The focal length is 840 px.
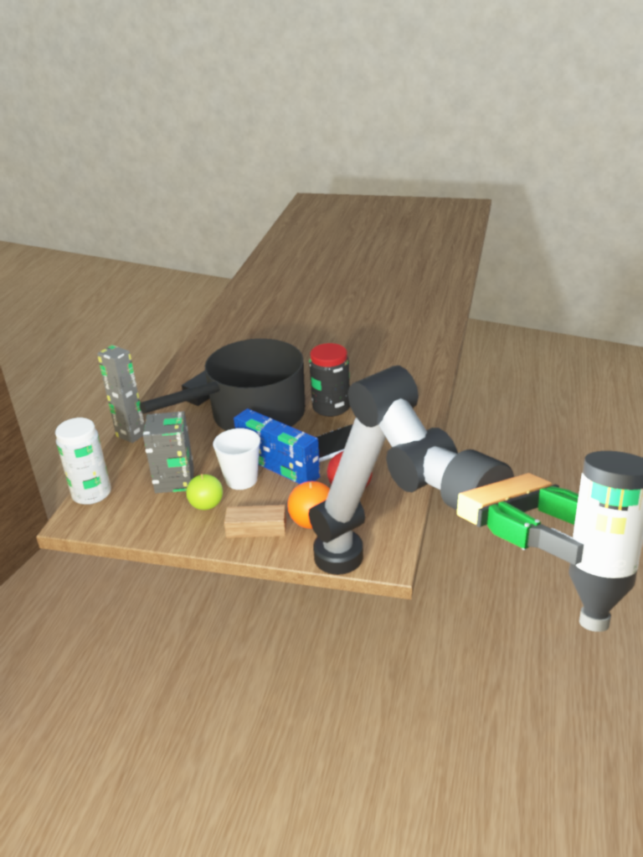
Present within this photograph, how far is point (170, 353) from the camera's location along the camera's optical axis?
3780mm

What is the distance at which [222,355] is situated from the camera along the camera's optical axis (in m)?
1.748

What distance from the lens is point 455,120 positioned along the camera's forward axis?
11.348 feet

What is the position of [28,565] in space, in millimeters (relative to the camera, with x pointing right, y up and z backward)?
(-940, -439, -2676)

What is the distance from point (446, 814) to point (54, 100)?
12.737ft

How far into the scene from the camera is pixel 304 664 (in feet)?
7.535

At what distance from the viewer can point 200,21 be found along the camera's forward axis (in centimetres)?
371.6

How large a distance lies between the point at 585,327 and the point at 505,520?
3.039 meters

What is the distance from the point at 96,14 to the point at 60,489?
235.9 centimetres

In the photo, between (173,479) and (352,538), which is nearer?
(352,538)

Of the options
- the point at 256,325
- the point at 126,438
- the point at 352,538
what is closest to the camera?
the point at 352,538

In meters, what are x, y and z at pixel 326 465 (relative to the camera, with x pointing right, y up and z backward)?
(0.010, -0.070, -1.579)

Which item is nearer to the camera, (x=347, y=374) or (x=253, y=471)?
(x=253, y=471)

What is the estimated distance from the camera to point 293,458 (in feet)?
4.955

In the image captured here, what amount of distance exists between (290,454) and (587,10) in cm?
241.3

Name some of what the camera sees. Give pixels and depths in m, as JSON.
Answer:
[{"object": "pot", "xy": [248, 372], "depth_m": 1.804}, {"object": "box", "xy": [121, 392], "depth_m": 1.603}]

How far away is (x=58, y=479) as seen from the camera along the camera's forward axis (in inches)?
119.73

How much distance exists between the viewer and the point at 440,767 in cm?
202.0
